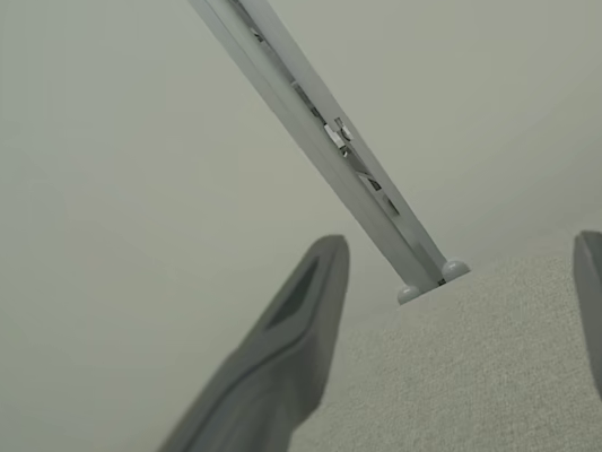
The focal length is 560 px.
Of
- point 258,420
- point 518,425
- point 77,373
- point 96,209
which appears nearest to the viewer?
point 258,420

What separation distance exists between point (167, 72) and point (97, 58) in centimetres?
8.9

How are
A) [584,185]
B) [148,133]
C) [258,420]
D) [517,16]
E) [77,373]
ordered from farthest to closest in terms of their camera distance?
[77,373] > [148,133] > [584,185] > [517,16] > [258,420]

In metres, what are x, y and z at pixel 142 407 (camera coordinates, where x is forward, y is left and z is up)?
(1.078, 0.262, -0.312)

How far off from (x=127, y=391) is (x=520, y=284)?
2.737 ft

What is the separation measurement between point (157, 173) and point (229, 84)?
0.174 meters

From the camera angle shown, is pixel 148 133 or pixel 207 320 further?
pixel 207 320

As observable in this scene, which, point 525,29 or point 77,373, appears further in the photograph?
point 77,373

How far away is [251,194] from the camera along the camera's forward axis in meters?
0.806

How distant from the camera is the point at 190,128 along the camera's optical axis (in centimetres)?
78.4

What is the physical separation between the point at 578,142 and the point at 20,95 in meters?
0.724

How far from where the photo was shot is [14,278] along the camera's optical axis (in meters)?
0.998

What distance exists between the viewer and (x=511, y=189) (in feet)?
2.295

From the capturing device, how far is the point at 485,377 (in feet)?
1.085

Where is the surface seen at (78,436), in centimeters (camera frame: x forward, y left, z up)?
(116.2, 39.1, -38.2)

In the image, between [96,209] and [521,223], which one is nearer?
[521,223]

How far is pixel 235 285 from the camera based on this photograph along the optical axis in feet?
2.918

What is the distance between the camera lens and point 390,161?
2.410ft

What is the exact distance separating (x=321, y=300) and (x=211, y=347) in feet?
2.947

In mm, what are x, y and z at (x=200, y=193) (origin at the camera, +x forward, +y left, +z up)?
(827, 132, 45)

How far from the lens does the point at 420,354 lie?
0.405 meters

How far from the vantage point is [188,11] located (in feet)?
2.327

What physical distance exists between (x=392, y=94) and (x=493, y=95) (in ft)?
0.411
